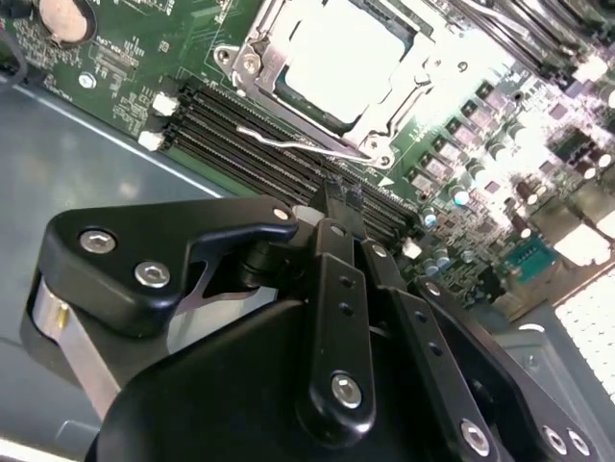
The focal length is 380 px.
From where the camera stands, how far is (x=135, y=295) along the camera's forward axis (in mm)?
66

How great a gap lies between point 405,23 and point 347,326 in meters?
0.140

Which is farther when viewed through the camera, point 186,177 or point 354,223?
point 186,177

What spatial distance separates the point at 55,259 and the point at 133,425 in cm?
3.5

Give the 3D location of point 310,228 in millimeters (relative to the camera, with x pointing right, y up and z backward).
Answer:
(2, 0, -124)

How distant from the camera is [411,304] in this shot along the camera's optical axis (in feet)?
0.315

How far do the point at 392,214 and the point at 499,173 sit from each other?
0.059m

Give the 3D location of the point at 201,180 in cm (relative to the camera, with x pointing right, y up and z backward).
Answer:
(-5.7, 2.6, -20.8)

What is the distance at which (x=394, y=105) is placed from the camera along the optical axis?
178 millimetres

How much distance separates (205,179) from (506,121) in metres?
0.158

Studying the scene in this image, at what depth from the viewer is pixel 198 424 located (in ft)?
0.178

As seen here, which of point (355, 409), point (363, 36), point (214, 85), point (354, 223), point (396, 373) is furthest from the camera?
point (214, 85)

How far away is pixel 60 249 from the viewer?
0.067m

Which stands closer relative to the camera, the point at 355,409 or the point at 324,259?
the point at 355,409

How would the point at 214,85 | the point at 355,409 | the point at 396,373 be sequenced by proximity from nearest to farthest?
the point at 355,409 < the point at 396,373 < the point at 214,85

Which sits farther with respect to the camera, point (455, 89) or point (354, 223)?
point (455, 89)

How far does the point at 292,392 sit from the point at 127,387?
0.087ft

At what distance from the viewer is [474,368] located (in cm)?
9.6

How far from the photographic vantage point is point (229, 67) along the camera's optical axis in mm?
177

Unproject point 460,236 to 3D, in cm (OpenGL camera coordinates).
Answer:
(9.1, -0.4, -22.5)

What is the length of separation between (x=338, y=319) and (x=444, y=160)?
14.4 centimetres

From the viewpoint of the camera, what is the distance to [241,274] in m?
0.108

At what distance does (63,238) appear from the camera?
0.226ft
